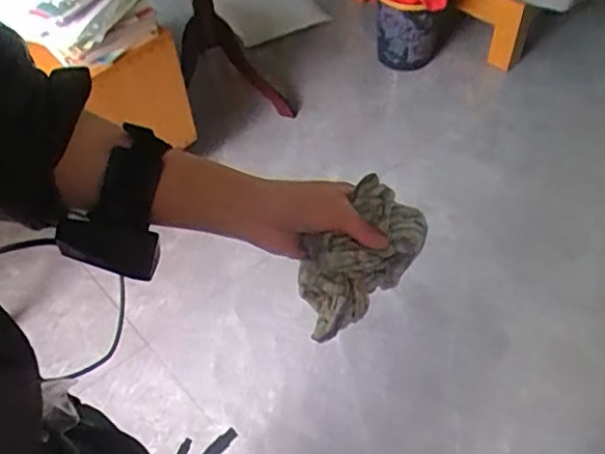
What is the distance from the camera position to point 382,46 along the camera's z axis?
1945 millimetres

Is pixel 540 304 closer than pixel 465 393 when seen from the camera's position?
No

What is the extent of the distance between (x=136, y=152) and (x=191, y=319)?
1.077m

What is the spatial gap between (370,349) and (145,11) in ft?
2.938

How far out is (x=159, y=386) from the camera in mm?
1366

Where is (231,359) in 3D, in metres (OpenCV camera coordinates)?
(-0.160, 0.300, 1.396)

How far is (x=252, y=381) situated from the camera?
1.362m

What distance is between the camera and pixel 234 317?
146.0 cm

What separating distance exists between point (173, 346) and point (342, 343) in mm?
392

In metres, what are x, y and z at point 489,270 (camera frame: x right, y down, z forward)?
(0.460, 0.106, 1.513)

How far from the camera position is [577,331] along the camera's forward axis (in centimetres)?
141.6

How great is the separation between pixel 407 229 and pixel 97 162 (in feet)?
0.782

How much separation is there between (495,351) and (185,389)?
0.697m

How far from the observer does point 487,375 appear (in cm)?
134.0

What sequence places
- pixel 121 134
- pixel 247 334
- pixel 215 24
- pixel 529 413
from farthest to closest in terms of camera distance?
pixel 215 24 > pixel 247 334 > pixel 529 413 > pixel 121 134

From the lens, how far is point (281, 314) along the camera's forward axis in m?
1.457

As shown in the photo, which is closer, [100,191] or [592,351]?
[100,191]

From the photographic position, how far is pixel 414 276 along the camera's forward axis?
146.6cm

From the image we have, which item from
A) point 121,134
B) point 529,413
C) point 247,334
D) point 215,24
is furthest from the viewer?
point 215,24

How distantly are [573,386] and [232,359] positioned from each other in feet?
2.440

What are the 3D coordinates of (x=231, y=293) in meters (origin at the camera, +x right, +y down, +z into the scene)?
(-0.173, 0.164, 1.513)

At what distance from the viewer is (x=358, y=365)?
1338 mm

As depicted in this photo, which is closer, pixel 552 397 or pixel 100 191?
pixel 100 191
